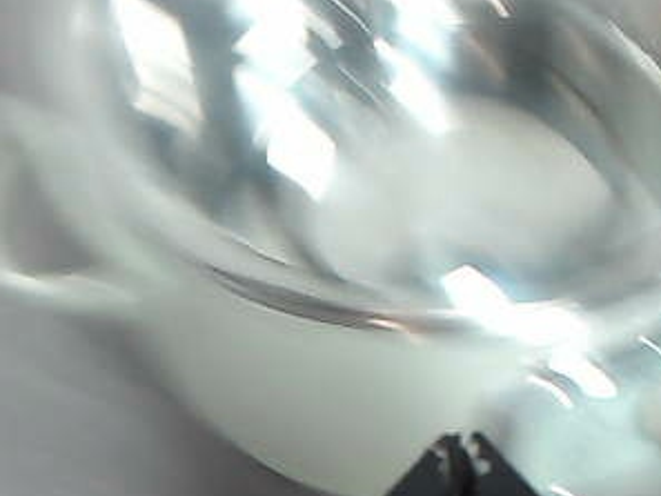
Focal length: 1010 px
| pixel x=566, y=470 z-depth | 28.4 centimeters |
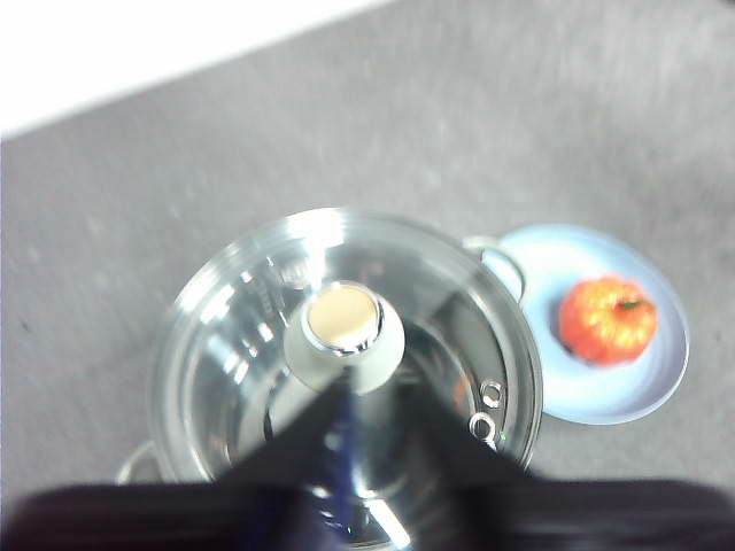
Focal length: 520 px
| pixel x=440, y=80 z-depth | 69.7 centimeters |
